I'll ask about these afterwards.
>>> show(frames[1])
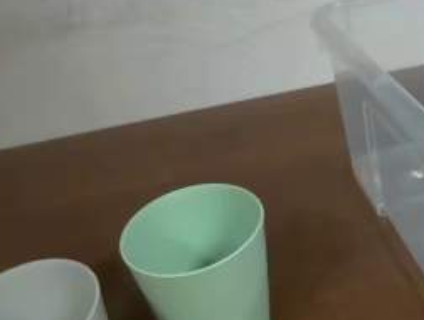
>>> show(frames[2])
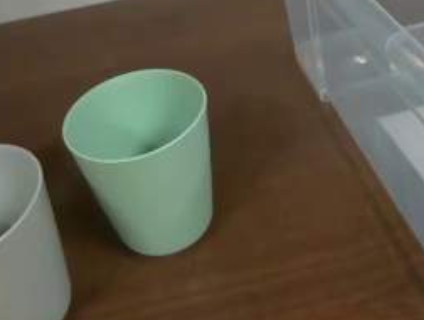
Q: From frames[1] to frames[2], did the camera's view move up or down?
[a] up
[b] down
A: b
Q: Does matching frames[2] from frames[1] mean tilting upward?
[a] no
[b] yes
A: a
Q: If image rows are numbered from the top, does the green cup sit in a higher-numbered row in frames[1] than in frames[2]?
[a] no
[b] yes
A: b
